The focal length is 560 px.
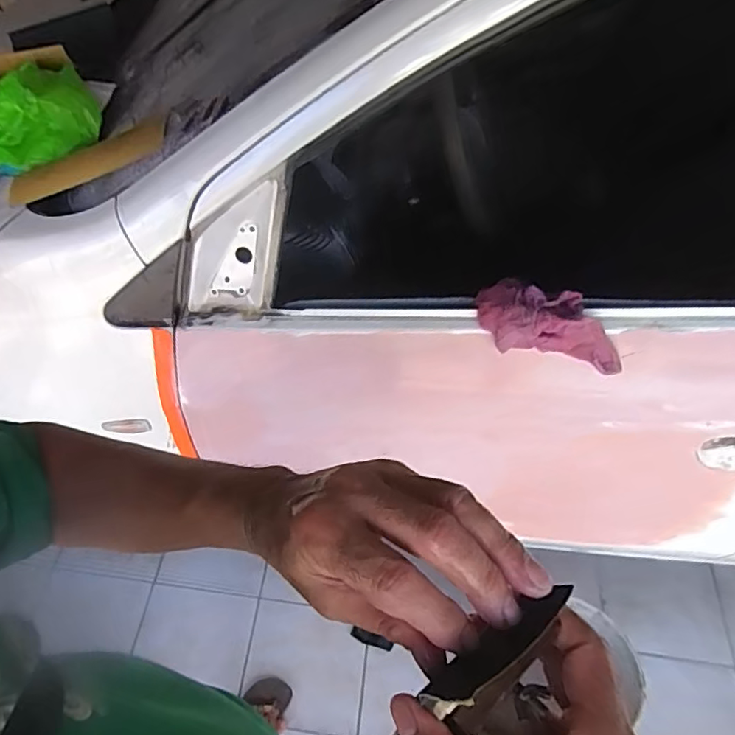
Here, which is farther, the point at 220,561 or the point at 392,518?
the point at 220,561

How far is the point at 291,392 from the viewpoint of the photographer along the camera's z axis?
0.875m

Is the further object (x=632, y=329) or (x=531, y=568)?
(x=632, y=329)

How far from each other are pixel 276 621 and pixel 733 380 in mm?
1158

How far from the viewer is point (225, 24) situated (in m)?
0.856

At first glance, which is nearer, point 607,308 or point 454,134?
point 607,308

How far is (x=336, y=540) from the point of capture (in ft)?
0.790

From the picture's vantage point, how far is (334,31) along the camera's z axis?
0.658m

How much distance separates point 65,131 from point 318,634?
1.230 m

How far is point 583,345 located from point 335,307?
0.336 m

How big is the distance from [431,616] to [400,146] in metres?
1.010

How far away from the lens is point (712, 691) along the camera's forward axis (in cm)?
138.4

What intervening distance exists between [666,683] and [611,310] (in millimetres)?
1191

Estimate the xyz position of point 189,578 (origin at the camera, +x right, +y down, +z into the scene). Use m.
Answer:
(-0.512, 0.607, 1.487)

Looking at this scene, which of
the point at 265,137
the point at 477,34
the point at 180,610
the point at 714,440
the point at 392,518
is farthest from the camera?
the point at 180,610

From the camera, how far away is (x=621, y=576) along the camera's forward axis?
5.136 ft

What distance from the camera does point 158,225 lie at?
2.585 ft

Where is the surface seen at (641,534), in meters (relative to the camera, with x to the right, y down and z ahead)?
(0.526, 0.334, 1.116)

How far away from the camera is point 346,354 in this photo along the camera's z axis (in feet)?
2.722

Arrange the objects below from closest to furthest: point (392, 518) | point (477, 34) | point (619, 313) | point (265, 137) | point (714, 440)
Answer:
point (392, 518)
point (477, 34)
point (265, 137)
point (619, 313)
point (714, 440)

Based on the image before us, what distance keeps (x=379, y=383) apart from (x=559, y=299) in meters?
0.268

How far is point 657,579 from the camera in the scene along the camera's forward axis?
5.044ft

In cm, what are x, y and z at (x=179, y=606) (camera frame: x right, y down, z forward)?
(-52.8, 67.0, 143.7)
